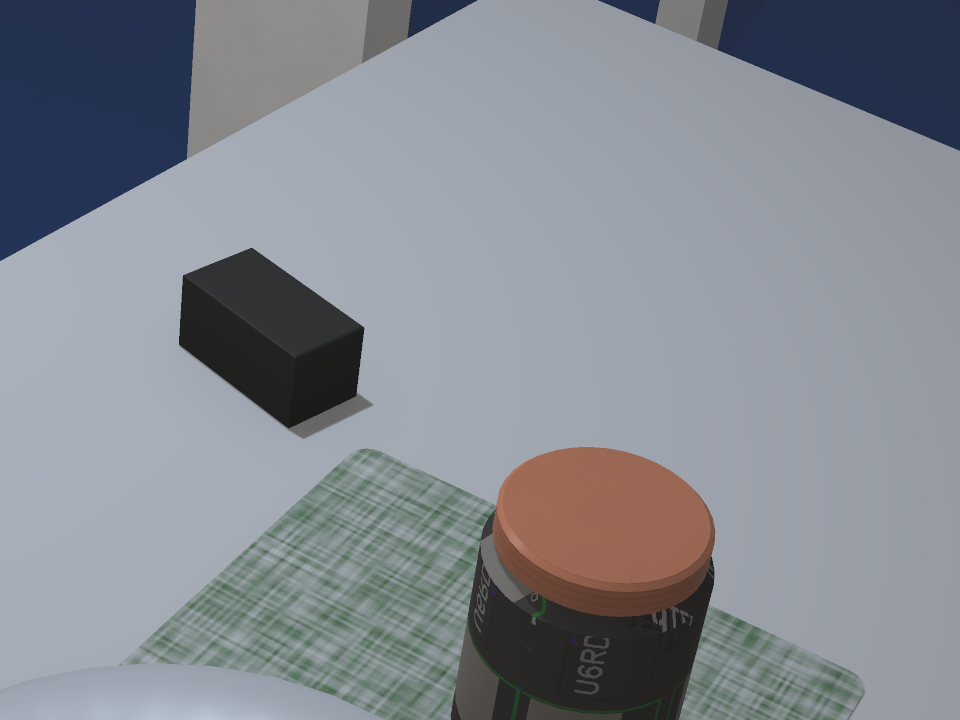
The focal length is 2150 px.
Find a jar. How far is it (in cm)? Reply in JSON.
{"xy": [587, 592], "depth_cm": 70.8}
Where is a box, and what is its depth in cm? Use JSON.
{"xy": [270, 336], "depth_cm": 91.7}
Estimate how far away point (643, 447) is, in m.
0.95
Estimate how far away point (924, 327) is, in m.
1.06
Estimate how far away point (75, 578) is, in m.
0.84
